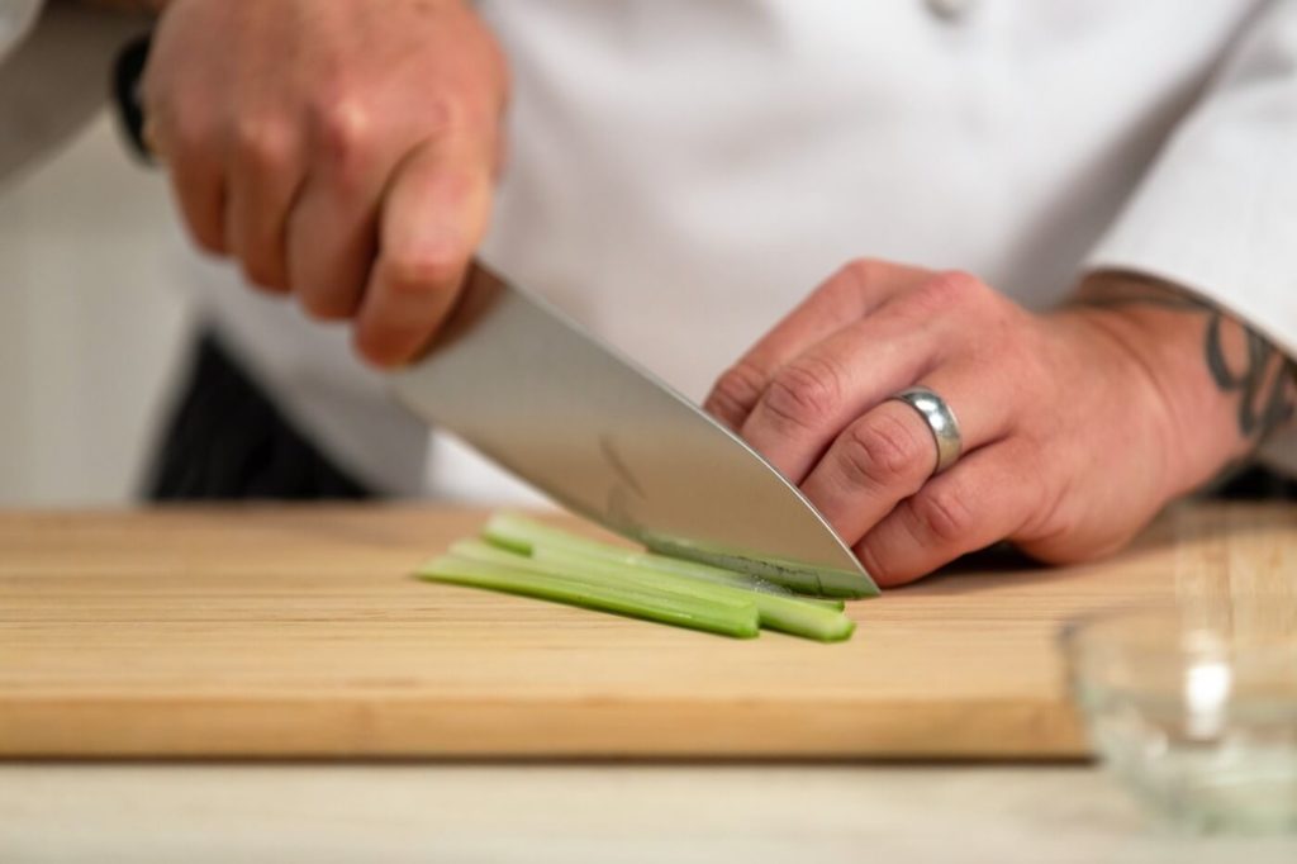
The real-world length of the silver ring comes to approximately 0.021 m.
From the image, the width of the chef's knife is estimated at 0.042 m.
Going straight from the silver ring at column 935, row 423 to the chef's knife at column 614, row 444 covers 0.097 m.
